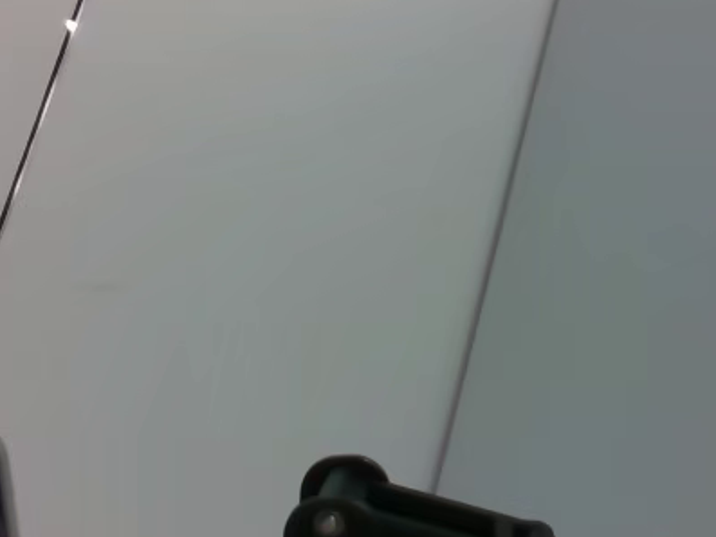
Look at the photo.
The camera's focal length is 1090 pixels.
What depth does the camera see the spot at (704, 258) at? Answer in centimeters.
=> 68.8 centimeters
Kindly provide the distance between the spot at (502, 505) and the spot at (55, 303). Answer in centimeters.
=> 33.2 centimeters
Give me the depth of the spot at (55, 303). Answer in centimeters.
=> 73.2 centimeters
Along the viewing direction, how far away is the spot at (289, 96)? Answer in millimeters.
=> 818 millimeters
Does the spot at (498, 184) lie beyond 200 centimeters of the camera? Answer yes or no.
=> No
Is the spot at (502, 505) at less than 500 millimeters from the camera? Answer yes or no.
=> No
